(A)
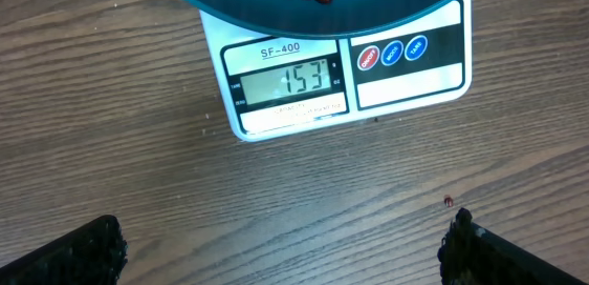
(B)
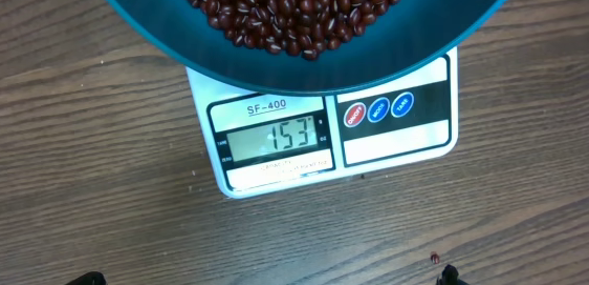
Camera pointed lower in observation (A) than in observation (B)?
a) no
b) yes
b) yes
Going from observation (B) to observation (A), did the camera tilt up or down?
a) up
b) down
b) down
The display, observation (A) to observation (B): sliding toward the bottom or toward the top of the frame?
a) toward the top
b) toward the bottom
b) toward the bottom
